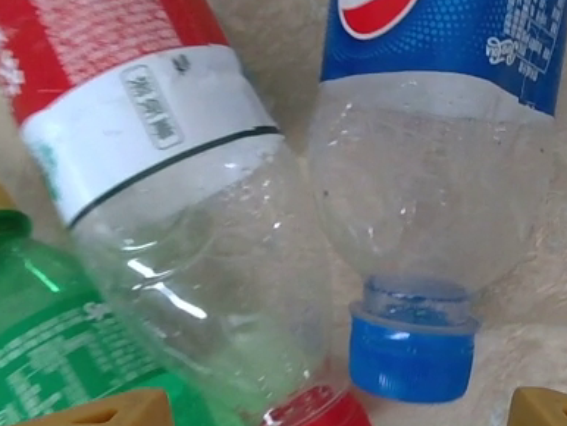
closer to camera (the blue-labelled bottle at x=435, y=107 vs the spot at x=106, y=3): the blue-labelled bottle at x=435, y=107
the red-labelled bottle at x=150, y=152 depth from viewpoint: 13 centimetres
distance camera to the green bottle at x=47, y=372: 15 centimetres
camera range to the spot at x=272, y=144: 15 centimetres
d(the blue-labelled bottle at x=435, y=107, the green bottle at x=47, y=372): 12 centimetres
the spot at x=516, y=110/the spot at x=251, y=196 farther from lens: the spot at x=251, y=196
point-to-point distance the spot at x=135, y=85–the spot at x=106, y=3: 2 centimetres
